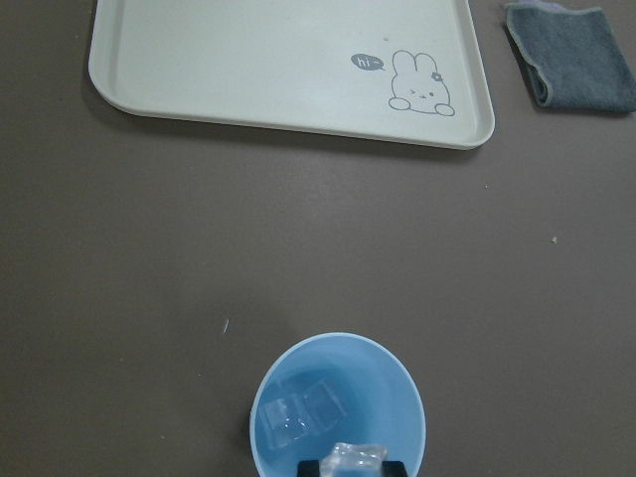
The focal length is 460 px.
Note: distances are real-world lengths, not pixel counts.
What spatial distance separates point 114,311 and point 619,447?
1.135 ft

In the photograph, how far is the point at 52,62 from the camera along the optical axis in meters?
0.305

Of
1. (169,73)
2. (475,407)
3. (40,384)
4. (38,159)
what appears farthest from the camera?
(169,73)

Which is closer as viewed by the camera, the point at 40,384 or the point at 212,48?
the point at 40,384

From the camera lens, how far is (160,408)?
0.824ft

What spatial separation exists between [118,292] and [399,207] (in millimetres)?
198

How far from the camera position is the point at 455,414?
0.296 metres

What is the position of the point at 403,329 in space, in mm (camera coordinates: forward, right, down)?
(307, 57, 59)

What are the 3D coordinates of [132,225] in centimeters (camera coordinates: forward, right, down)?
(28.2, -11.3, -1.0)

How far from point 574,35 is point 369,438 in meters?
0.441

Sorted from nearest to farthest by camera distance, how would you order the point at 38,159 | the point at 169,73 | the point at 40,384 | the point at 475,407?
the point at 40,384 < the point at 38,159 < the point at 475,407 < the point at 169,73

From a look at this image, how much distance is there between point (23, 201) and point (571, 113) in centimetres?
44.8

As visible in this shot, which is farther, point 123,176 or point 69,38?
point 69,38

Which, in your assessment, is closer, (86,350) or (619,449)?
(86,350)

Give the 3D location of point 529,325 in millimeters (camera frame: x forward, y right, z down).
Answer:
(334, 152, 61)

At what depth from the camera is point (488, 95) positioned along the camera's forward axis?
395mm

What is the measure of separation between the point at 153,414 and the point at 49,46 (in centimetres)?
25.0

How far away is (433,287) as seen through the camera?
0.324 m

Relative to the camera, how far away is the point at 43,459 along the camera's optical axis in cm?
22.9

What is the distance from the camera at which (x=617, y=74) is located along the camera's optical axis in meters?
0.451

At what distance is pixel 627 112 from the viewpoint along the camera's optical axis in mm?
452

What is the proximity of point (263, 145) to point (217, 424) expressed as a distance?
0.605ft

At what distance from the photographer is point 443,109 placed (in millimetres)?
384
